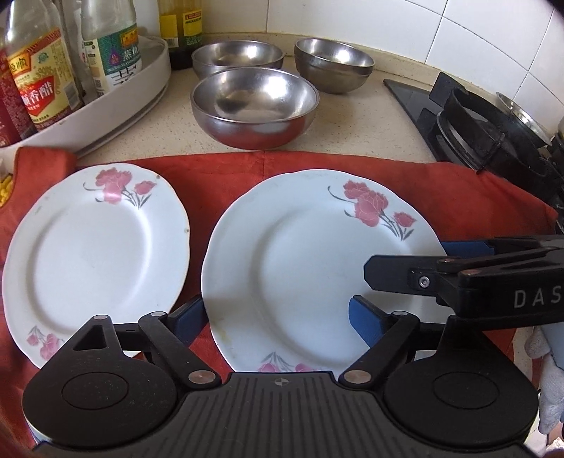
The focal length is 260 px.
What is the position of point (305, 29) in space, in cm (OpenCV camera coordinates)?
(4.4, -36.7, 35.5)

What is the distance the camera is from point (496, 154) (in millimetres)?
225

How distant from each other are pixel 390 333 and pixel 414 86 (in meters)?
0.506

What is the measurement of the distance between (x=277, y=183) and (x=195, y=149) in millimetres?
101

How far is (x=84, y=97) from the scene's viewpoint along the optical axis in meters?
0.215

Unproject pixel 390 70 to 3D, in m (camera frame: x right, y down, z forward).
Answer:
(0.214, -0.328, 0.408)

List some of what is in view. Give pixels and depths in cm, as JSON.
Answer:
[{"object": "red cloth", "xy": [317, 160], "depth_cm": 23.1}, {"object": "larger plate", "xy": [310, 267], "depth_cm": 17.0}, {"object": "table", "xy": [352, 119], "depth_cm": 29.0}, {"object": "smaller plate", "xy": [94, 254], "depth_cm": 15.8}, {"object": "black stove", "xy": [494, 130], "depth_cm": 29.8}]

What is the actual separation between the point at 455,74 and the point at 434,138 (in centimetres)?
31.3

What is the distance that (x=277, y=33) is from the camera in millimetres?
358

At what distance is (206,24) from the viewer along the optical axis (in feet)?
1.088

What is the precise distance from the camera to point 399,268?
0.112m

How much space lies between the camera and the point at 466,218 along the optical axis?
21.2 cm

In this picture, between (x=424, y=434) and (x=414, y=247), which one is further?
(x=414, y=247)

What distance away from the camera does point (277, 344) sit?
134 millimetres

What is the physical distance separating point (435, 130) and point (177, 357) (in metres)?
0.389

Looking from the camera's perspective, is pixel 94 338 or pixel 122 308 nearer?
pixel 94 338

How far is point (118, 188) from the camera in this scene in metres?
0.184

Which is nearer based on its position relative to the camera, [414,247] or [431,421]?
[431,421]
